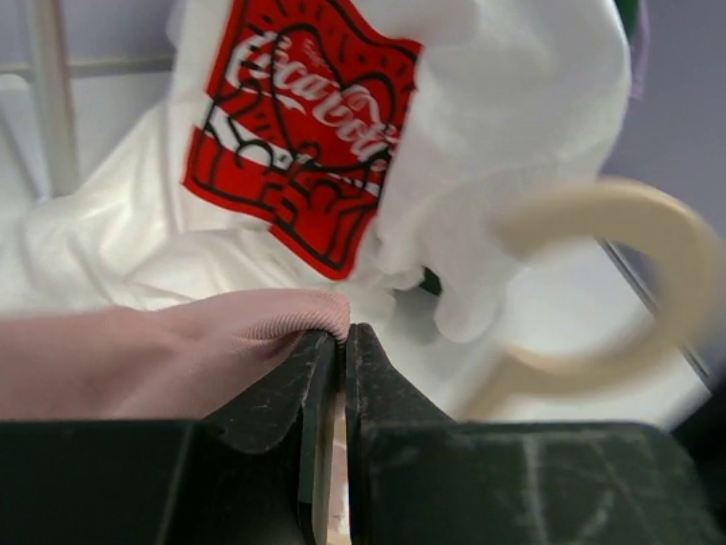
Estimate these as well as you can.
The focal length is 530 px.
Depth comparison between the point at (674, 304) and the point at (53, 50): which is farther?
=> the point at (53, 50)
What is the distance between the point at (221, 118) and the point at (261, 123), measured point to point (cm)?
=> 4.1cm
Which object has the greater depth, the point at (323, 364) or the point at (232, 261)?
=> the point at (232, 261)
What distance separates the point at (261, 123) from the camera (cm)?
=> 54.4cm
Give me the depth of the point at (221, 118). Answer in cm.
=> 53.6cm
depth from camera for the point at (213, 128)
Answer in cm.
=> 53.4cm
